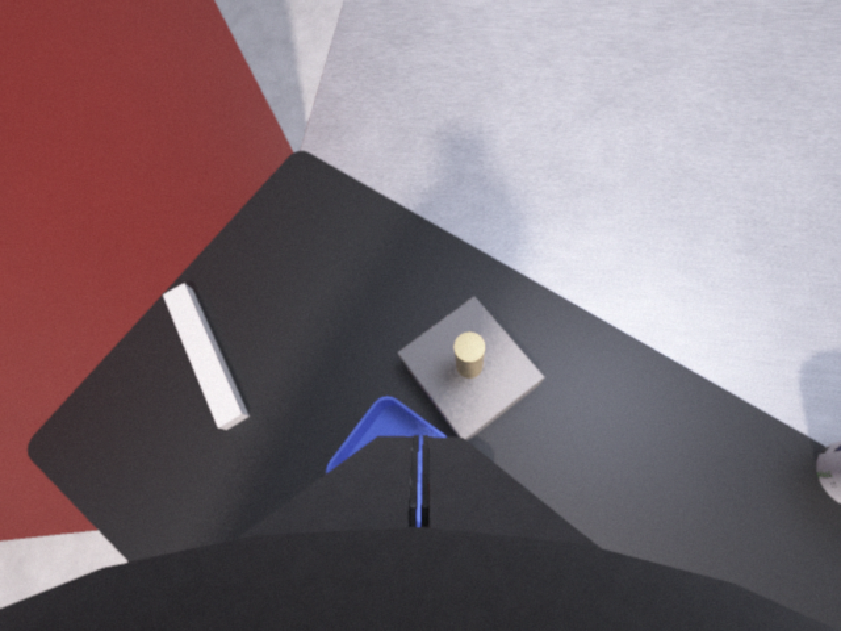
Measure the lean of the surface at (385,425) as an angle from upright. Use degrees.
90 degrees.
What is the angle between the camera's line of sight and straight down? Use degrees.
21 degrees.
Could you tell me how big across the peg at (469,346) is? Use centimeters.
1.8 centimeters.
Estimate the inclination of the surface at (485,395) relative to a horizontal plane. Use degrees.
0 degrees.
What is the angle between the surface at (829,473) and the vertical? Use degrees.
5 degrees.
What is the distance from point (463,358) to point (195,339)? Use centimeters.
21.3 centimeters.
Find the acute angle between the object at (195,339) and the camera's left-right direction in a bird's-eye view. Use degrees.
59 degrees.
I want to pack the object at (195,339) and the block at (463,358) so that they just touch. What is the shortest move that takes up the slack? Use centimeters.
11.9 centimeters.
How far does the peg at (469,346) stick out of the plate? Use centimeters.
4.5 centimeters.
